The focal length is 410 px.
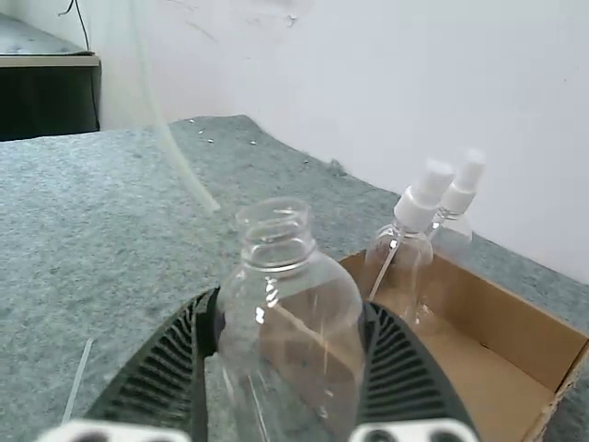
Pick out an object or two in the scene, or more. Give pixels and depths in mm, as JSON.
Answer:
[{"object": "bottle", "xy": [281, 304], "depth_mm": 114}]

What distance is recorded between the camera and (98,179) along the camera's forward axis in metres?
0.490

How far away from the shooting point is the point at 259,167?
58.3 cm

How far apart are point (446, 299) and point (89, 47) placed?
4.123 ft

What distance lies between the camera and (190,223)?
1.412 ft

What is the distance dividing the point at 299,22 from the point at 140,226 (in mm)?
395

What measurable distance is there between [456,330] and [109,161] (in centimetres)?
45.7

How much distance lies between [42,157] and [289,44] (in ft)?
1.245

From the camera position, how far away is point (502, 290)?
0.304 m

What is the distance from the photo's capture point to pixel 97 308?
1.019ft

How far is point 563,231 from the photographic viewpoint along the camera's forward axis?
1.396ft

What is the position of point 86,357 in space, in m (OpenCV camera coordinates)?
(-0.139, 0.088, 0.268)

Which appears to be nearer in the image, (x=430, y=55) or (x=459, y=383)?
(x=459, y=383)

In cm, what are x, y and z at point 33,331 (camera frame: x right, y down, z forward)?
(-18.5, 7.5, 28.5)

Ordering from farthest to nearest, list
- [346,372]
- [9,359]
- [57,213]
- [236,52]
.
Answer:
[236,52]
[57,213]
[9,359]
[346,372]

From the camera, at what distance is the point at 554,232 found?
43.2cm

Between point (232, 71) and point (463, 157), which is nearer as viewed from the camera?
point (463, 157)

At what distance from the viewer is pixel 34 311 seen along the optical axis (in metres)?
0.300
